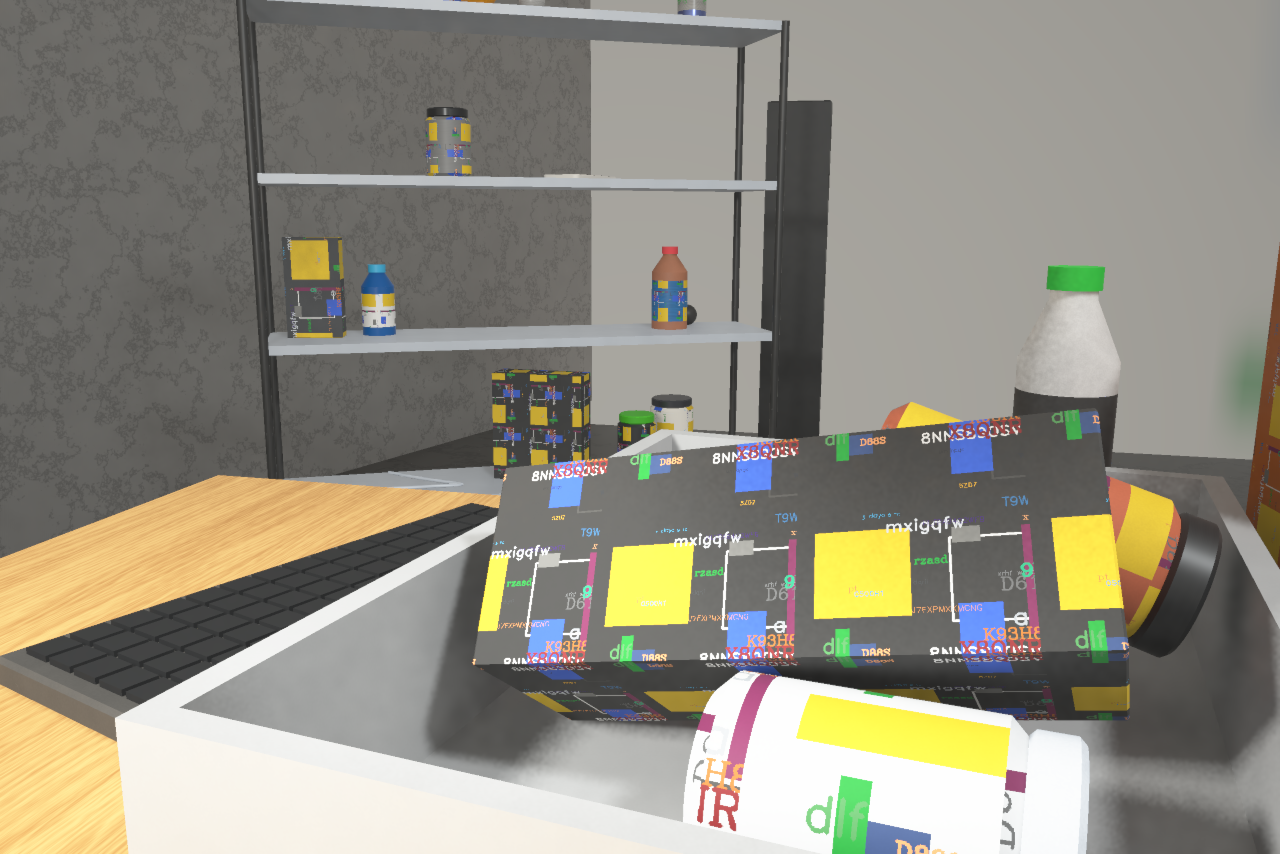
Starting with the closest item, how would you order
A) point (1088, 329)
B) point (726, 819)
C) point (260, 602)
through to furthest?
point (726, 819) → point (260, 602) → point (1088, 329)

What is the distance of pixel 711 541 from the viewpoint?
1.133ft

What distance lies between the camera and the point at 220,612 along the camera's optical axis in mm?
494

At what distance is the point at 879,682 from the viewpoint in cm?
33.2

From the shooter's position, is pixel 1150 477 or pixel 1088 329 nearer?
pixel 1150 477

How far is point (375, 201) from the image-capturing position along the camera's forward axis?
13.925ft

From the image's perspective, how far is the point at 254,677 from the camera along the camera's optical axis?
300mm

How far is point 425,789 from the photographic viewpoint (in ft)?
0.775

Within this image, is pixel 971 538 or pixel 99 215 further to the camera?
pixel 99 215

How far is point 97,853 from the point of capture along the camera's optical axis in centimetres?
33.7

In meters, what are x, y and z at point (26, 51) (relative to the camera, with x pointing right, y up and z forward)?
(-1.739, 1.065, 2.973)

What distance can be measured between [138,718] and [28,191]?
328.4 centimetres

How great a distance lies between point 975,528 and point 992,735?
0.062 metres

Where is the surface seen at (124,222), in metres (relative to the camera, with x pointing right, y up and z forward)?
(-1.617, 0.642, 3.289)

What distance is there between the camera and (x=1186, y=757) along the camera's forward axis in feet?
1.294

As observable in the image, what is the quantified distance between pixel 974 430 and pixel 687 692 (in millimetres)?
132

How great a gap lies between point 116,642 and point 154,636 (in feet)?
0.050
